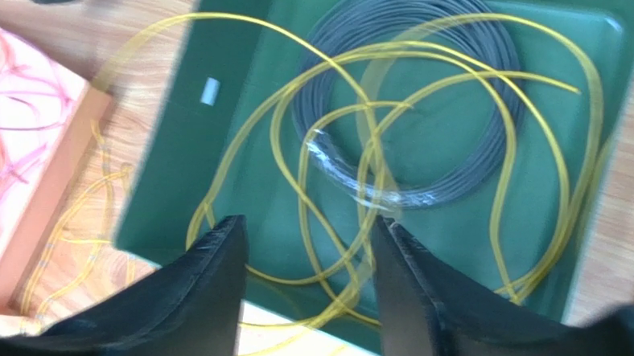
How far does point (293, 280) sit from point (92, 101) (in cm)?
17.7

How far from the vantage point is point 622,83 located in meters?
0.21

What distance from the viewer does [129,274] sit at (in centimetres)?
32.3

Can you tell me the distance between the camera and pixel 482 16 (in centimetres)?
25.5

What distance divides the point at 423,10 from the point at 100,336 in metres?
0.24

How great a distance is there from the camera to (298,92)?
0.950 ft

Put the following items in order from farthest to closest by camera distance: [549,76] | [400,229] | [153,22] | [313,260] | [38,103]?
[38,103] > [153,22] > [313,260] > [549,76] > [400,229]

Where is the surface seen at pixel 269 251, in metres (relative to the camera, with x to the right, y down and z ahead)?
(-0.027, 0.041, 0.290)

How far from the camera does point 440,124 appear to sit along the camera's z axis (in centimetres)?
26.7

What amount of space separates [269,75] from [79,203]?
6.20 inches

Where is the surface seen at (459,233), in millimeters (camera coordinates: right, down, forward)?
(70, 27, 256)

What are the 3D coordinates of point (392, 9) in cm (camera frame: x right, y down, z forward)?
(4.0, -9.0, 27.6)

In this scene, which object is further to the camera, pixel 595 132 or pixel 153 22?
pixel 153 22

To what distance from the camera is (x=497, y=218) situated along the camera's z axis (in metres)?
0.25

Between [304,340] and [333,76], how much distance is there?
0.474 feet

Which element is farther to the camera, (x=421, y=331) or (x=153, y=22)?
(x=153, y=22)

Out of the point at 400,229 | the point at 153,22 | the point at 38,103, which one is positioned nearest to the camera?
the point at 400,229

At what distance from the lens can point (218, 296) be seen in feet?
0.37

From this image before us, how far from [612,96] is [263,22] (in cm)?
17.5

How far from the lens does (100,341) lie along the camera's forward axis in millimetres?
62

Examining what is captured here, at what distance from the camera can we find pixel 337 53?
0.29 meters

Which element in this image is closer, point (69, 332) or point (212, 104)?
point (69, 332)
